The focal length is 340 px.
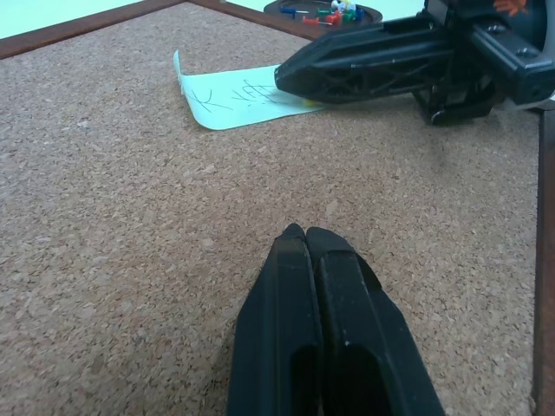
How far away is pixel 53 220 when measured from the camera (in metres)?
0.106

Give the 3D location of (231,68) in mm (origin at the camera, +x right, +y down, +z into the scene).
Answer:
(-25, -79, 191)

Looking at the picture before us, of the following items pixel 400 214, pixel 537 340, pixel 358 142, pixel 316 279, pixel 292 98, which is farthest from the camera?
pixel 292 98

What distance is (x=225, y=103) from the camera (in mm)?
163

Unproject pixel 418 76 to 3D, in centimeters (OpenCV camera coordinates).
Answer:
(6.3, -6.0, 15.1)

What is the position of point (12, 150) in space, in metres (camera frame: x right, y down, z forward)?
(-0.099, -0.022, 0.126)

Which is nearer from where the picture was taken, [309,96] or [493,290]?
[493,290]

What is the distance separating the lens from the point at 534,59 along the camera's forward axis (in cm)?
11.5

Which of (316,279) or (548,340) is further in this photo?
(548,340)

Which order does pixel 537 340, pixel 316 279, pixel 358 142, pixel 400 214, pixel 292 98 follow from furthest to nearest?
pixel 292 98 → pixel 358 142 → pixel 400 214 → pixel 537 340 → pixel 316 279

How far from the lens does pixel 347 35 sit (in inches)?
6.05

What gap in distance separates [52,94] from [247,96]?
0.090 metres

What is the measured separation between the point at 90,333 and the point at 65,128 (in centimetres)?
9.3

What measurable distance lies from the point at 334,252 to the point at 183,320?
0.141 feet

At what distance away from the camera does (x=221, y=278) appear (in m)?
0.098

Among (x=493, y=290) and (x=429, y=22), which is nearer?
(x=493, y=290)

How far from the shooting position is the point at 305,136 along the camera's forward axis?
15.1 centimetres

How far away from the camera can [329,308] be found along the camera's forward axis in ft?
0.211

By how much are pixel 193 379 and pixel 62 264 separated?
1.99 inches

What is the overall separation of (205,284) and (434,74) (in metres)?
0.133

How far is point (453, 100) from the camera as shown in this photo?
16.2cm

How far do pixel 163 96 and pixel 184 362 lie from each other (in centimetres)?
12.6

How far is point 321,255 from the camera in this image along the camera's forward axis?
0.271 feet
